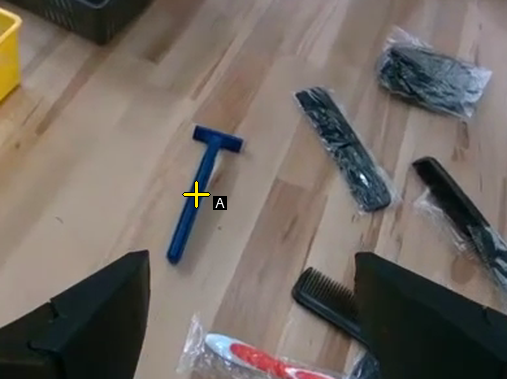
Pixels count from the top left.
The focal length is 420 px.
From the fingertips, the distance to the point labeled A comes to 199 mm.
